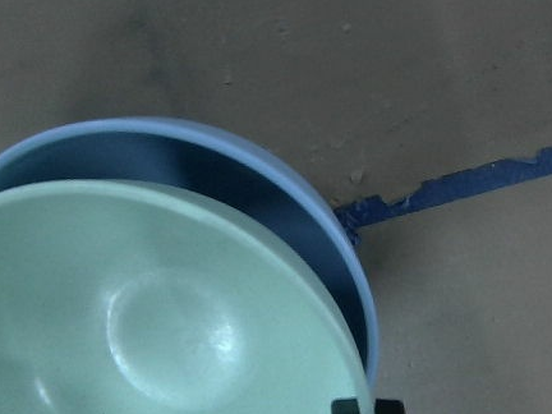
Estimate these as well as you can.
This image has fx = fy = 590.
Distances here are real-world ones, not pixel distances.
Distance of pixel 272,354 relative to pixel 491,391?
Around 0.097 meters.
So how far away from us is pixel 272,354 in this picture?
Around 0.190 meters.
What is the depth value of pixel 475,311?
Around 0.220 meters.
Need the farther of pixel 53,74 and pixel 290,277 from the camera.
Pixel 53,74.
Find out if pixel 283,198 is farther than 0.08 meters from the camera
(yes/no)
Yes.
